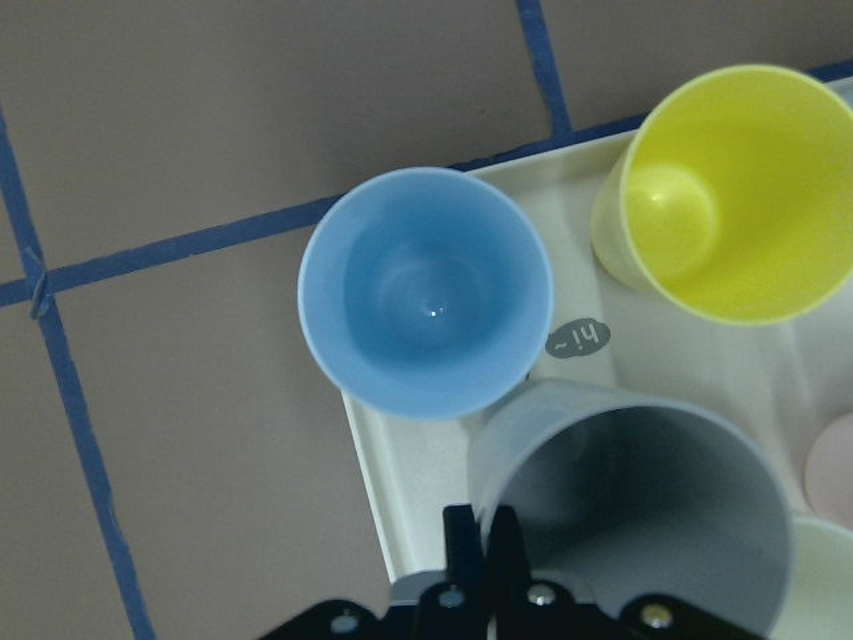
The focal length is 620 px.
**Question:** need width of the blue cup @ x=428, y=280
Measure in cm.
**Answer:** Around 7.8 cm across.

